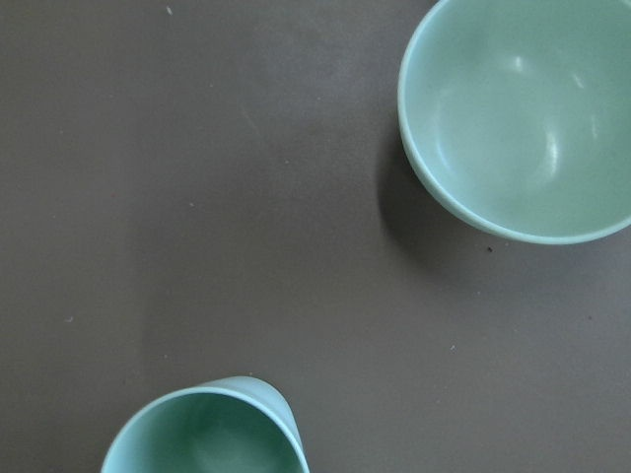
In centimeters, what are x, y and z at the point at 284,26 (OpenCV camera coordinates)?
(-1.9, -12.5, 27.2)

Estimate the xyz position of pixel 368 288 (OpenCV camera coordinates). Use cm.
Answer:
(2.9, 3.0, 25.3)

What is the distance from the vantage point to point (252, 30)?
272 millimetres

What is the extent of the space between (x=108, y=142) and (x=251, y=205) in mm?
91

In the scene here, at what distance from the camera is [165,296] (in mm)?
252

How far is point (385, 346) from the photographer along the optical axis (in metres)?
0.249

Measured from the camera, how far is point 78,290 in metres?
0.252

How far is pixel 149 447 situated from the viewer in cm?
19.4

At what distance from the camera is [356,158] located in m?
0.262

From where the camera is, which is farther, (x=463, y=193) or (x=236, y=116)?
(x=236, y=116)

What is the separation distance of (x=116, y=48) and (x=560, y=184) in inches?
10.38

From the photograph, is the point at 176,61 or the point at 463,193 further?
the point at 176,61

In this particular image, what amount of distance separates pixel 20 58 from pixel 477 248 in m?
0.289

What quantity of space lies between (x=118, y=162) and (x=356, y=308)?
0.159m

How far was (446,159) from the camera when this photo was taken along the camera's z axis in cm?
25.1

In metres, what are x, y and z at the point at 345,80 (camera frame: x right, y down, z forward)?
(0.017, -0.091, 0.268)

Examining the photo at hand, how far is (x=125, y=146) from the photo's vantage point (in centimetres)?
26.2

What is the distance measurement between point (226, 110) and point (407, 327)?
0.528 feet

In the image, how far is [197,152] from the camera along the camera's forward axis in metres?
0.262

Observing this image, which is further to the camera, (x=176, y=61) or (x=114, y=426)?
(x=176, y=61)

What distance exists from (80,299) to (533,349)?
250mm
